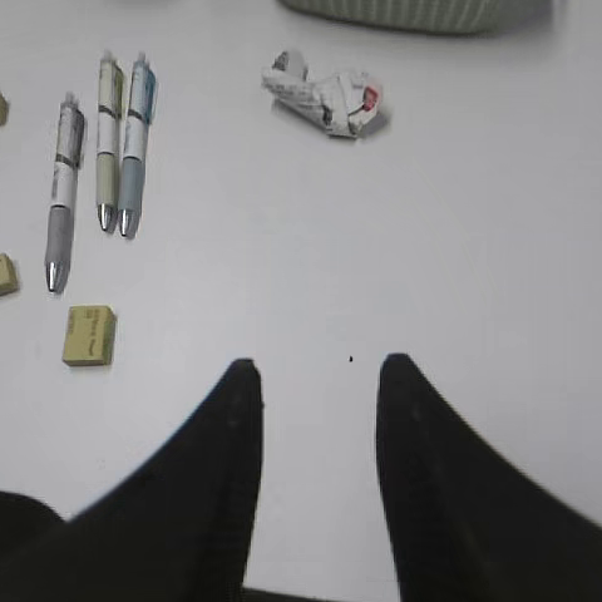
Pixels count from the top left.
The pens seen at (100, 151) sideways from the fingers: how far, in cm? A rough figure will do.
Answer:
left 13
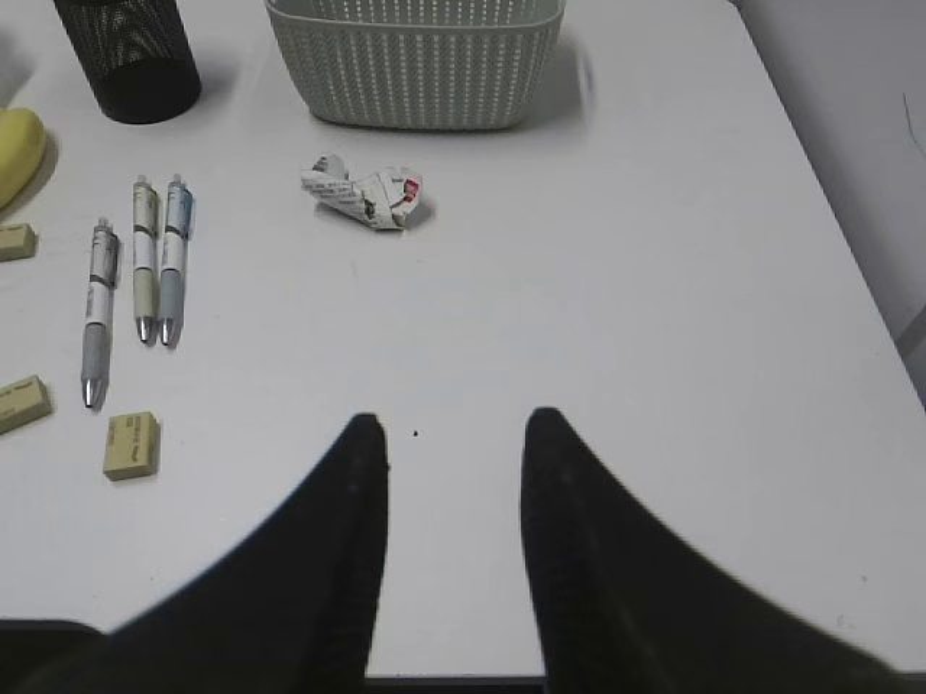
The paper seen at (368, 194) sideways from the fingers: how far, in cm? A rough figure will do.
Answer:
left 5
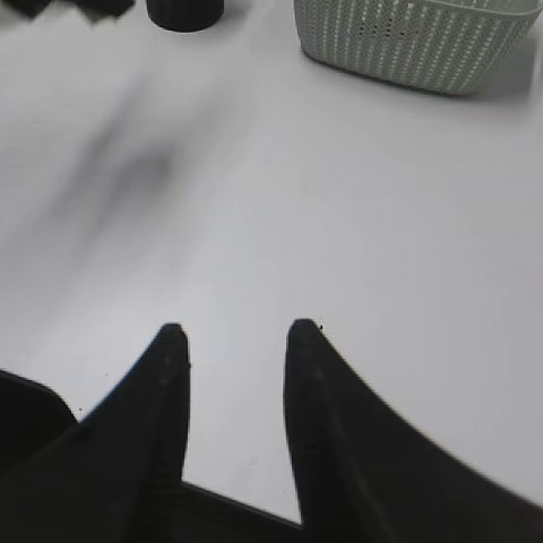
The basket seen at (413, 40) sideways from the fingers: how far, in cm? A rough figure will do.
Answer:
right 14
